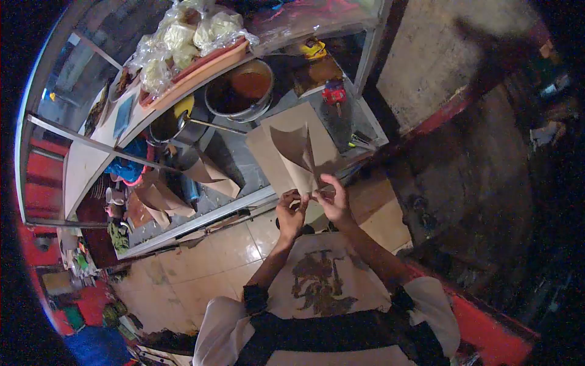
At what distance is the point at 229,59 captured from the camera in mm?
279

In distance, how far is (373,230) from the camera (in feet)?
4.743

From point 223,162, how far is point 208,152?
3.15 inches

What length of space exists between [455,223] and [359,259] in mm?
1438

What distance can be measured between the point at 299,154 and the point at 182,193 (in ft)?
1.576

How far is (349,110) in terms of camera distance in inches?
24.28

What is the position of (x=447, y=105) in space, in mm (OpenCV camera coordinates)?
(430, -210, 397)

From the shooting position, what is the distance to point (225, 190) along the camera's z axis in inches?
23.62

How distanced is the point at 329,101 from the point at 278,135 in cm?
29.7

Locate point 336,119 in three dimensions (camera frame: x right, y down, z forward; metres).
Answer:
(0.122, -0.197, 0.616)

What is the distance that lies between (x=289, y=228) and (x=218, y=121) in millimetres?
494

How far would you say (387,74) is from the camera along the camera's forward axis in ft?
1.927

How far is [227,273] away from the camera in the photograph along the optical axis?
4.913 ft

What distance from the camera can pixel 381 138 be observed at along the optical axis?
0.600 m

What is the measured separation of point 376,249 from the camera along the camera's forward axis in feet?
1.365

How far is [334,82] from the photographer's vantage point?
0.631m

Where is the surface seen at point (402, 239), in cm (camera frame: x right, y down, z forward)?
(93.1, 57.0, 146.5)
